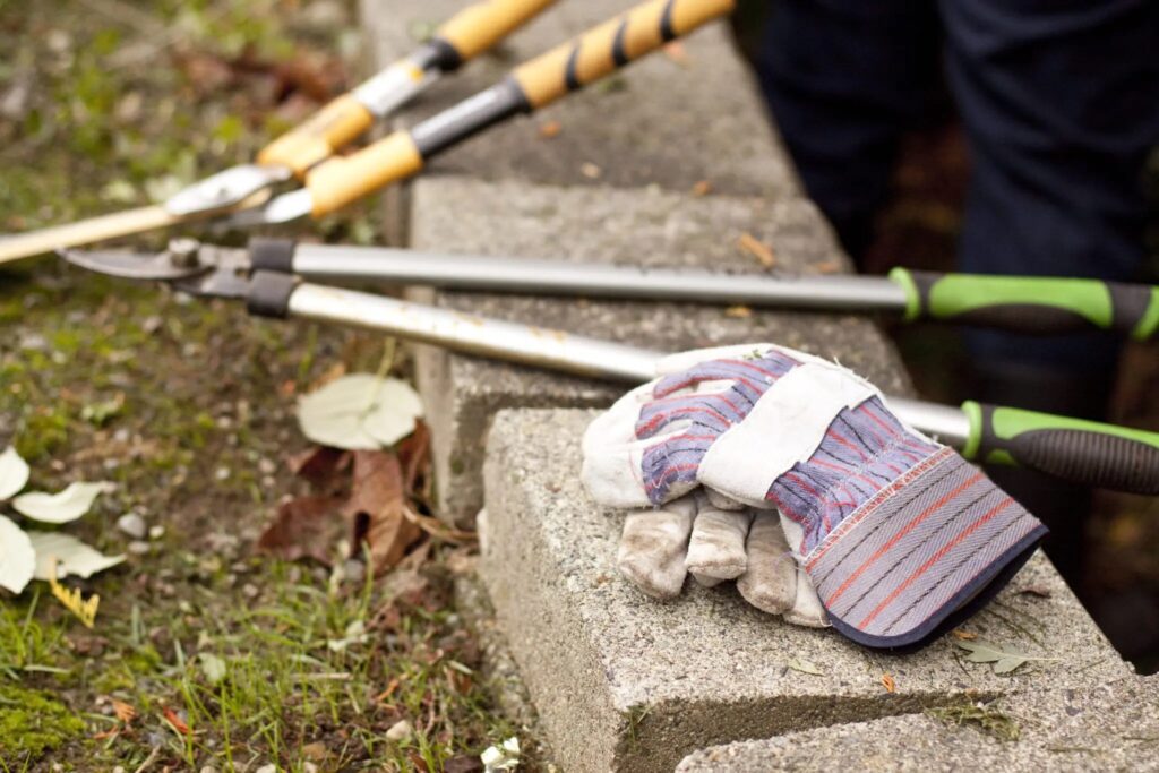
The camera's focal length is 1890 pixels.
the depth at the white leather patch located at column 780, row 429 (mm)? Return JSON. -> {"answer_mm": 947}
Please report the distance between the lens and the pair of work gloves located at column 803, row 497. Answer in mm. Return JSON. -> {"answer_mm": 929}
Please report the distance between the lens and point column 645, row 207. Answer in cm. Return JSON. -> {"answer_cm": 127.0}
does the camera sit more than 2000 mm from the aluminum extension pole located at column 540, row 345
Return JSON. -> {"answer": false}
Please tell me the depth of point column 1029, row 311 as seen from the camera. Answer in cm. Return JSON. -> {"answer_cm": 111.2}
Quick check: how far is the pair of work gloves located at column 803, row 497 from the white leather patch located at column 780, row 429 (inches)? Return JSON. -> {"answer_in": 1.5}
